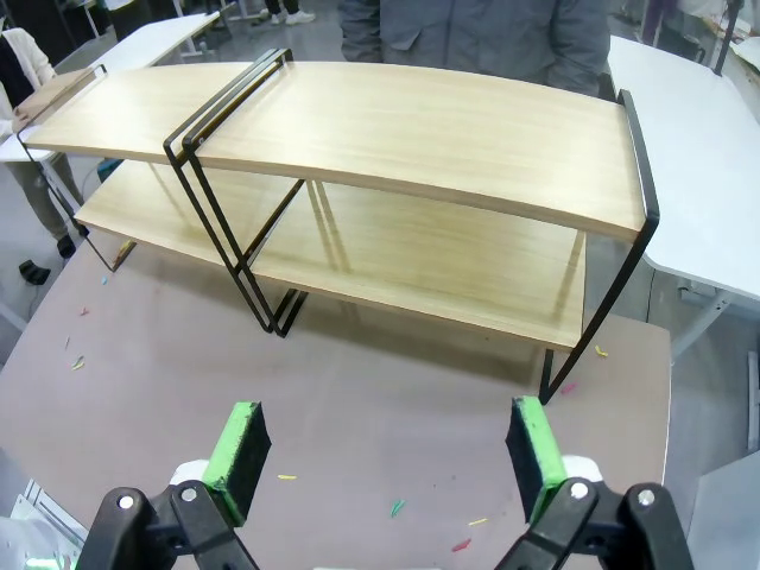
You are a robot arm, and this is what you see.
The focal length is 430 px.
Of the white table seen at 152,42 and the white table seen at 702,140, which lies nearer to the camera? the white table seen at 702,140
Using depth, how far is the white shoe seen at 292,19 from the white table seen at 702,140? approx. 137.4 inches
